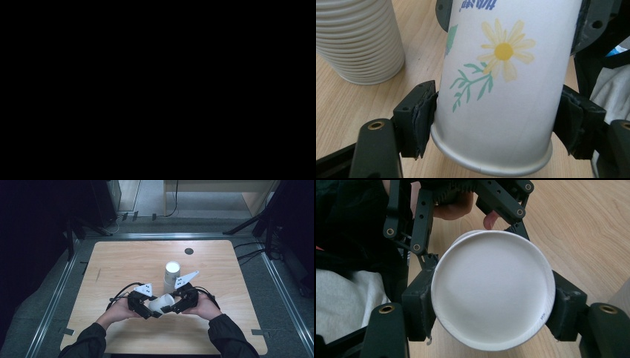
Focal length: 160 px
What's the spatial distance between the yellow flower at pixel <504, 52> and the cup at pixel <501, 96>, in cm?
1.5 centimeters
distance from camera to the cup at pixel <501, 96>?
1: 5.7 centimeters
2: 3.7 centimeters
1: 5.7 centimeters
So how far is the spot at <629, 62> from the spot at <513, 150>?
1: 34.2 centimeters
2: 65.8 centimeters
1: 34.2 centimeters
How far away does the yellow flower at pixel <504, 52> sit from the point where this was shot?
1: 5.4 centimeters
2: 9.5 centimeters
1: 5.4 centimeters
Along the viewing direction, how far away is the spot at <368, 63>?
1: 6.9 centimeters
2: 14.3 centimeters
2: 14.3 centimeters
